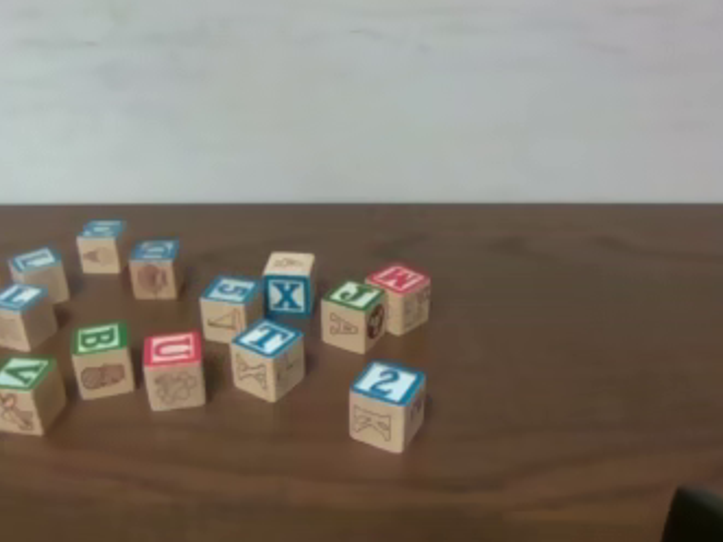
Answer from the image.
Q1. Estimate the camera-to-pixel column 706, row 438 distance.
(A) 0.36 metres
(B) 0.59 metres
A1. A

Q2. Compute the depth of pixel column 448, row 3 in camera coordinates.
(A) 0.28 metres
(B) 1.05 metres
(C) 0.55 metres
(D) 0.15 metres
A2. C

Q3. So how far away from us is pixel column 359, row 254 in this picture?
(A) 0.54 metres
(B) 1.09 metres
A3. A

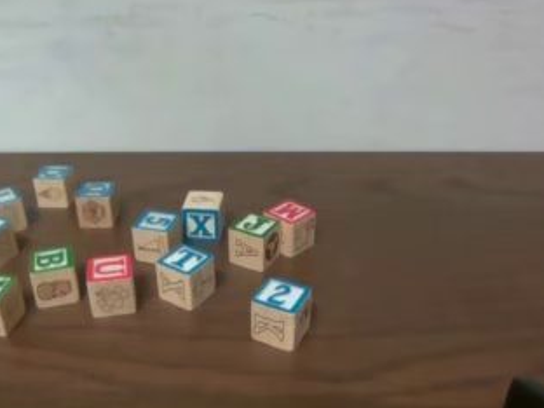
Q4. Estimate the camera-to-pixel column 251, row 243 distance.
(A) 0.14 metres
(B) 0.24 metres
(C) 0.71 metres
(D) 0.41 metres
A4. D

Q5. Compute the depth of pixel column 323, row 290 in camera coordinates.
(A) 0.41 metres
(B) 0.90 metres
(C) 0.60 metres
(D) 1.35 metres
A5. A

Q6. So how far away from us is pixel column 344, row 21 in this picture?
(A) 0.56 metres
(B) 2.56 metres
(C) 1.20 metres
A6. A

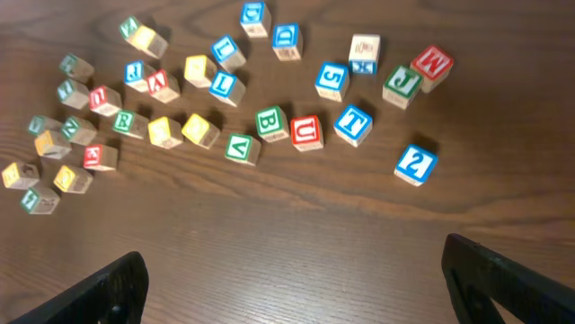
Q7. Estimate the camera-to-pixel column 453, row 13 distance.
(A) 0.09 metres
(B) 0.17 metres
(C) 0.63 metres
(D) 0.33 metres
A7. D

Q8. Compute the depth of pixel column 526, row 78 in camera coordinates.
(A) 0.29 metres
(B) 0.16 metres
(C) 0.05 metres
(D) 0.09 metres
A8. A

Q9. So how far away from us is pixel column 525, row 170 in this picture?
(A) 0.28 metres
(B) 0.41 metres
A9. A

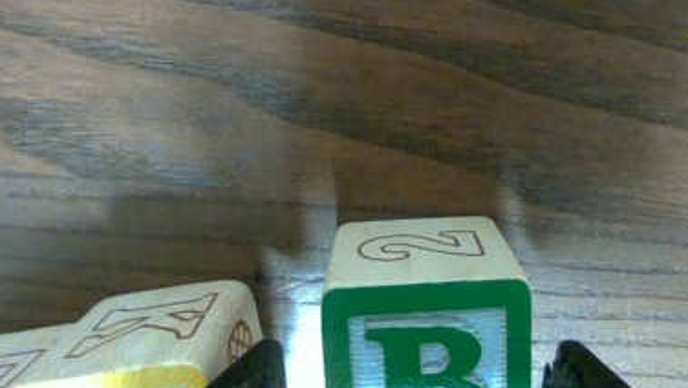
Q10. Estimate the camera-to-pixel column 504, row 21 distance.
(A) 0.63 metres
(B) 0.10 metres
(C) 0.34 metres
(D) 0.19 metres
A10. B

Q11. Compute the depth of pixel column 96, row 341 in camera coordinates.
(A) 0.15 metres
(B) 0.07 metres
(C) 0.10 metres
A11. C

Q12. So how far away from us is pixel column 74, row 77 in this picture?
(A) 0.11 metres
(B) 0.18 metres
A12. A

